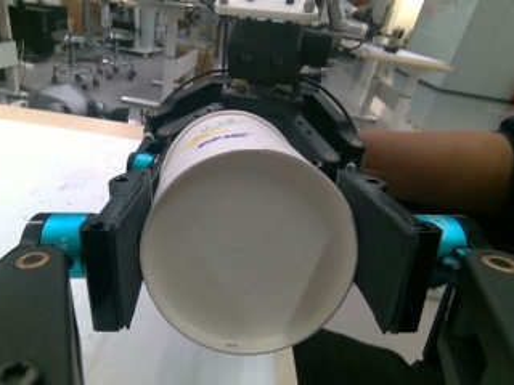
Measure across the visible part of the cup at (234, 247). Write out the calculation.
Actual size ≈ 5.0 cm
Endpoints: (166, 318), (312, 167)
Size in pixels = √((312 - 166)² + (318 - 167)²) = 210 px
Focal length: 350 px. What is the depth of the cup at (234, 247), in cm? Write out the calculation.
Depth = focal length · actual size / size in pixels = 350 · 5.0 / 210 = 8.3 cm
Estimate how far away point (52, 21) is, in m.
3.88
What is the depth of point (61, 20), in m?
4.12
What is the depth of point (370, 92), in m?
3.38
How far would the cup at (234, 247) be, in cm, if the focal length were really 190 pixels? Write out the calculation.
Depth = focal length · actual size / size in pixels = 190 · 5.0 / 210 = 4.5 cm
